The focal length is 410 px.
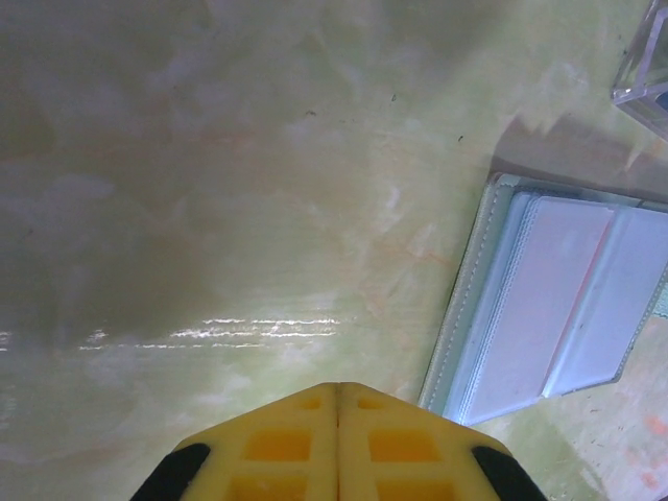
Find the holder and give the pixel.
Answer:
(543, 303)

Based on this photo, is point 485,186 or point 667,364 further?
point 667,364

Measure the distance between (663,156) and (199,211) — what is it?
0.674 ft

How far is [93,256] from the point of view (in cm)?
8.8

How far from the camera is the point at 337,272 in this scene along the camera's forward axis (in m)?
0.121

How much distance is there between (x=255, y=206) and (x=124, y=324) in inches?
1.63

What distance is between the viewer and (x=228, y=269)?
0.104 m

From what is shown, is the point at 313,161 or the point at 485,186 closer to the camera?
the point at 313,161

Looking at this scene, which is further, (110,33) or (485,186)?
(485,186)

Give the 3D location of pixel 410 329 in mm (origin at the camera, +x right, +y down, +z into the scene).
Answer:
(27, 28, 145)

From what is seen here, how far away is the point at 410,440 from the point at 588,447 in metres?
0.274

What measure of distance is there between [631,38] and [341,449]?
172 mm

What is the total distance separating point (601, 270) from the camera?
0.177 meters

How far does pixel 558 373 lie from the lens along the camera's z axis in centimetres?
19.1

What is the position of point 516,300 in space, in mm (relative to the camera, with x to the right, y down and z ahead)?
(67, 18, 151)

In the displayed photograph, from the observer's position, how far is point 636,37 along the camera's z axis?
14.7 cm

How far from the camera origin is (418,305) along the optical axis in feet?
0.466

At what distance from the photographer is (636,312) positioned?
21.2cm
